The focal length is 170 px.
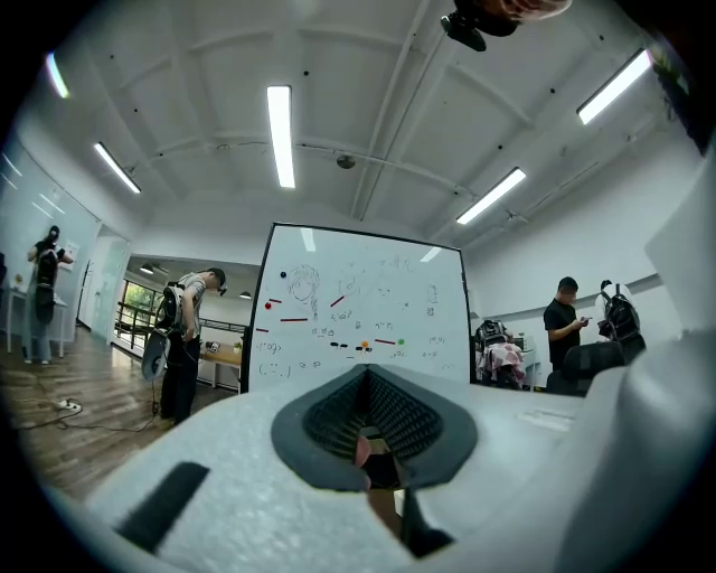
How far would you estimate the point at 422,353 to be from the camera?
0.841 metres

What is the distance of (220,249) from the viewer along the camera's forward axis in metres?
2.685

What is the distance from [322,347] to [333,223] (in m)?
3.028

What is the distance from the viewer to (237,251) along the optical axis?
2.764 metres

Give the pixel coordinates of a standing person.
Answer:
(185, 336)

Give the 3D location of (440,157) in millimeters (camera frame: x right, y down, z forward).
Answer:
(1171, -1897, 2039)

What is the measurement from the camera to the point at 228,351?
5.519ft

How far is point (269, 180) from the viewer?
107.26 inches

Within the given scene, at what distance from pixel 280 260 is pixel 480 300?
4359mm

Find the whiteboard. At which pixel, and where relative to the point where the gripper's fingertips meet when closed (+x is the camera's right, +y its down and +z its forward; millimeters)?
(358, 302), offset (-25, 45, 748)

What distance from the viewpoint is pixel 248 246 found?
2834 millimetres

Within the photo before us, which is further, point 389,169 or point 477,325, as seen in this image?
point 477,325

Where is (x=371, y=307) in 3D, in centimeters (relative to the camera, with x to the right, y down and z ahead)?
(5.2, 12.2, 86.4)

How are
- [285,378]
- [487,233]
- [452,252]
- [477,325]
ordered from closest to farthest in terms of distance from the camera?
[285,378] → [452,252] → [487,233] → [477,325]

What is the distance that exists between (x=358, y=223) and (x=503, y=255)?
327.5cm

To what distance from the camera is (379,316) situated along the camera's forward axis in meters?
0.858

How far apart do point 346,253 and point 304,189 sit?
2.826 m

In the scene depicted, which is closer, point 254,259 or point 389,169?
point 389,169

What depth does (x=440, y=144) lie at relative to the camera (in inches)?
72.76
